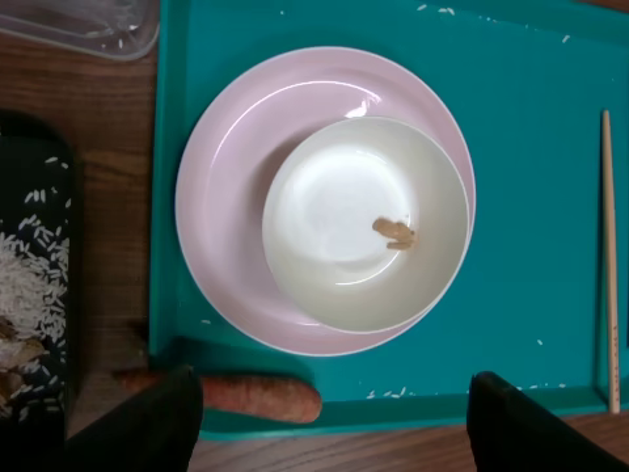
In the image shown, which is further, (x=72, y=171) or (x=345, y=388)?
(x=345, y=388)

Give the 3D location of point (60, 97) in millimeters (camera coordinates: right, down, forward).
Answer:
(-139, -76, 241)

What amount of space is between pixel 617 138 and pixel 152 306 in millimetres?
356

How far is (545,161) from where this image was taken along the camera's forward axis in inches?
12.09

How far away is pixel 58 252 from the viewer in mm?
249

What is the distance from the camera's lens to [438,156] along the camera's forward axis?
238 mm

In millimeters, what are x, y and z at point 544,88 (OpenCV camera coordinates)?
(167, -107, 299)

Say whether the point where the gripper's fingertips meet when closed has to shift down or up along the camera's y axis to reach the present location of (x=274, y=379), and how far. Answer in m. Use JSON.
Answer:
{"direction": "down", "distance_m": 0.056}

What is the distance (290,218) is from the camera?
0.866 ft

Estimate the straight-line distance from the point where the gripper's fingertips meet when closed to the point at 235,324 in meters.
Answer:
0.167

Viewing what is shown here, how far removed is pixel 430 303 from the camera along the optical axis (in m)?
0.254

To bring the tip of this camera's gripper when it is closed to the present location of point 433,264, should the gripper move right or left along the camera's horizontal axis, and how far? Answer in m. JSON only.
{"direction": "right", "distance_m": 0.071}

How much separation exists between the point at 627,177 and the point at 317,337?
0.905 feet

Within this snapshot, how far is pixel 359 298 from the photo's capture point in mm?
271

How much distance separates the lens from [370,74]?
0.252 metres

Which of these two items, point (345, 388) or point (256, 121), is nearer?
point (256, 121)

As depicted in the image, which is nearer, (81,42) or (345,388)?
(81,42)

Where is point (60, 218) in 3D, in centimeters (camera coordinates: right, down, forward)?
(-14.3, -1.0, 24.7)

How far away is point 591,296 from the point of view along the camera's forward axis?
333 millimetres

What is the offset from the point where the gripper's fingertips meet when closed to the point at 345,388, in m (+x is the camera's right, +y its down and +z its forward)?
(0.018, 0.073, 0.203)

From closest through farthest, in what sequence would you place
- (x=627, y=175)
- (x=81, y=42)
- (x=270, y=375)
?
(x=81, y=42) < (x=270, y=375) < (x=627, y=175)

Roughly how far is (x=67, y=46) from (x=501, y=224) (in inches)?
11.64

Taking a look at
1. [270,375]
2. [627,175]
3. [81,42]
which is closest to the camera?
[81,42]

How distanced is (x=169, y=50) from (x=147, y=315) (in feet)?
0.507

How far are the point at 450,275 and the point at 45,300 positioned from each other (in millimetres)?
237

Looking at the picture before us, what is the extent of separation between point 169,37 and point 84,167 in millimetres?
87

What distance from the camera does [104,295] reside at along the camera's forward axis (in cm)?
25.9
